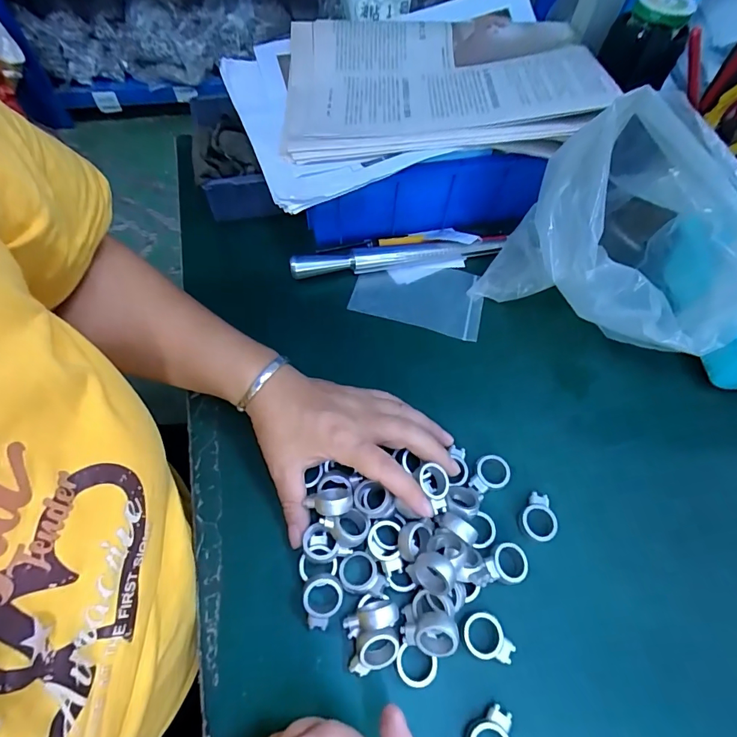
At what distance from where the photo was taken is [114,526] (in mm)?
198

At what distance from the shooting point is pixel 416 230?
1.470 ft

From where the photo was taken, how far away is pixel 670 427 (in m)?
0.365

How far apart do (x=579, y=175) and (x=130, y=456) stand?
32.8cm

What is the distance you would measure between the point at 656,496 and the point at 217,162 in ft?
1.632

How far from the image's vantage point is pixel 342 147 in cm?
36.3

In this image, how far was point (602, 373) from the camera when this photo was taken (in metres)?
0.381

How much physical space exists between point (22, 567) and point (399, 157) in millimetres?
355

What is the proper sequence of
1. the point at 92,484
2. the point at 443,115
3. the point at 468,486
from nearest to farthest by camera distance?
the point at 92,484
the point at 468,486
the point at 443,115

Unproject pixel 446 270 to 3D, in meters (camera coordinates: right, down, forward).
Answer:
(0.080, -0.099, 0.432)

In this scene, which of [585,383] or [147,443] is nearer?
[147,443]

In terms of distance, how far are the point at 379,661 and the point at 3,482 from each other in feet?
0.748

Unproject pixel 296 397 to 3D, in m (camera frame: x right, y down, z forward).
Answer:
(-0.052, 0.020, 0.305)

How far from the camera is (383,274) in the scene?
0.426m

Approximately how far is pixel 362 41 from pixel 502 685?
0.550m

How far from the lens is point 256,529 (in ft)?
1.009

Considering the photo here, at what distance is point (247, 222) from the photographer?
0.458 m

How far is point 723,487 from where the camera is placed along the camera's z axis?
0.342 metres

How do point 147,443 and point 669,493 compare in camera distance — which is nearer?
point 147,443

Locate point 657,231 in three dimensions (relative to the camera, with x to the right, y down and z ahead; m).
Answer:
(0.253, -0.120, 0.371)

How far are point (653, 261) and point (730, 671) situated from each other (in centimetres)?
31.2

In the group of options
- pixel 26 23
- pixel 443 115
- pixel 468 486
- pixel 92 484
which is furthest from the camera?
pixel 26 23

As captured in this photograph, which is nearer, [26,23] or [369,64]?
[369,64]
